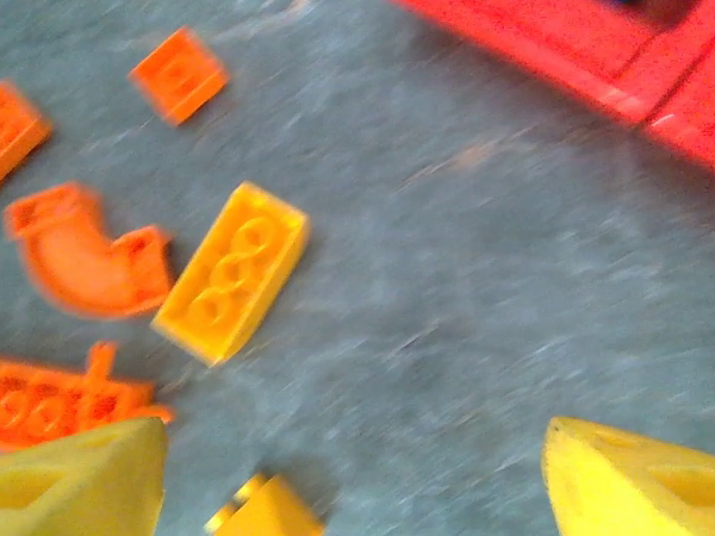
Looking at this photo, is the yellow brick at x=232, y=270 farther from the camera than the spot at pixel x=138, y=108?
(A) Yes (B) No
(B)
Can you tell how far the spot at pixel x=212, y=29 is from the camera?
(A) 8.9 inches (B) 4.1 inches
(A)
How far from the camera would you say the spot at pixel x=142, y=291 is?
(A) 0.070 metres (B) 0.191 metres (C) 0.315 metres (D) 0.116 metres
(B)
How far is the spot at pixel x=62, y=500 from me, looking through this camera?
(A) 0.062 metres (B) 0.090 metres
(A)
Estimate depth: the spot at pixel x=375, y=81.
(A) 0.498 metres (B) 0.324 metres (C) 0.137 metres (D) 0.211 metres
(D)
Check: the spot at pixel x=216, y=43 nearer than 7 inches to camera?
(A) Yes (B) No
(B)
